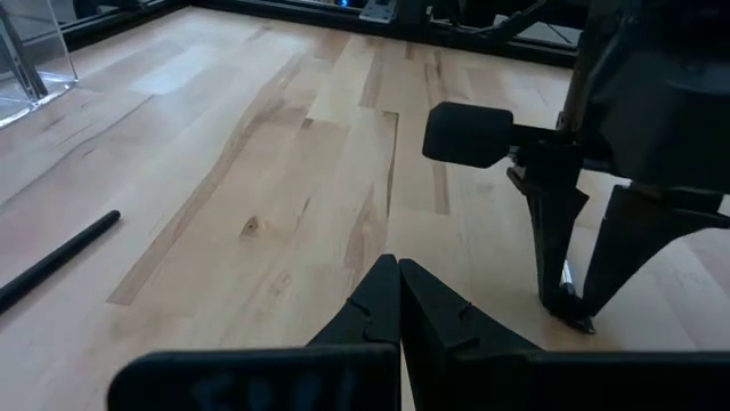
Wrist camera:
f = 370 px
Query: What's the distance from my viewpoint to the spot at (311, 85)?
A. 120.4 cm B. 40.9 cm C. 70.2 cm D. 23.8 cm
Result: B
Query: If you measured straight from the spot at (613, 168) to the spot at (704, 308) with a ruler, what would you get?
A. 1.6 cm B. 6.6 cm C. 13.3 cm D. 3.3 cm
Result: C
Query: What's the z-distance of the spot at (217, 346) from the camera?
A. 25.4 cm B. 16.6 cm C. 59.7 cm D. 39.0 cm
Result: B
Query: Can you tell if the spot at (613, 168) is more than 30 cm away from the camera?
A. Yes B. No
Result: B
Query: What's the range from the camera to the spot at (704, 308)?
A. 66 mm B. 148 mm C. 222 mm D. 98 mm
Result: C
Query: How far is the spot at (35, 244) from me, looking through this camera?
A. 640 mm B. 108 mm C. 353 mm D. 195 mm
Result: D
